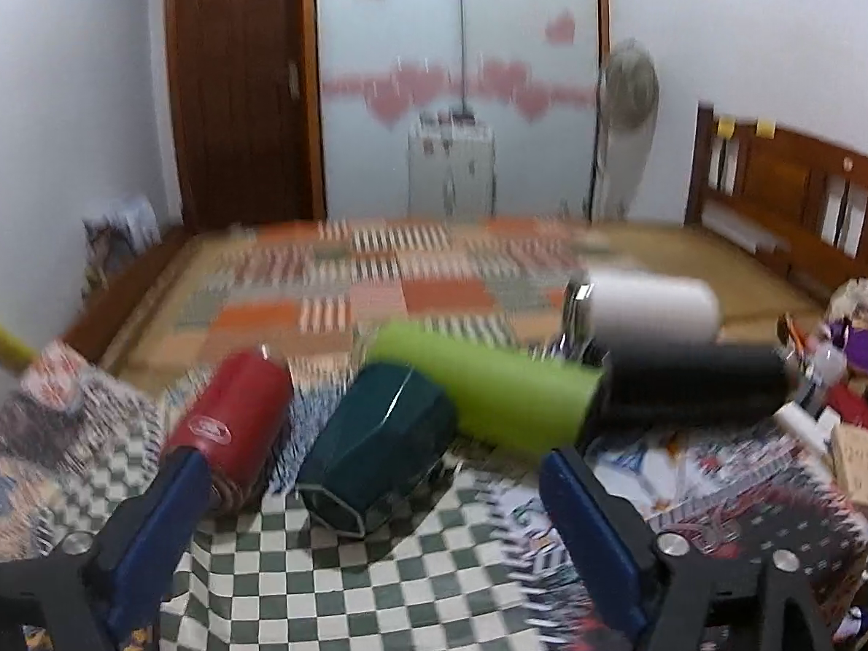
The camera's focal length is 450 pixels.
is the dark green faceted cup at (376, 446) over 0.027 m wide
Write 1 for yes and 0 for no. 1
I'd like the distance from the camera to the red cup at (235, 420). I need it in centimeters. 24.9 cm
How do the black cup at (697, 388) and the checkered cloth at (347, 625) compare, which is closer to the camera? the checkered cloth
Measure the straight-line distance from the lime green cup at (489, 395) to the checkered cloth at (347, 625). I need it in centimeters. 15.8 cm
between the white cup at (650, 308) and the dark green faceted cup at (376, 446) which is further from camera the white cup
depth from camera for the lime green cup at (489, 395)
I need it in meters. 0.269 m
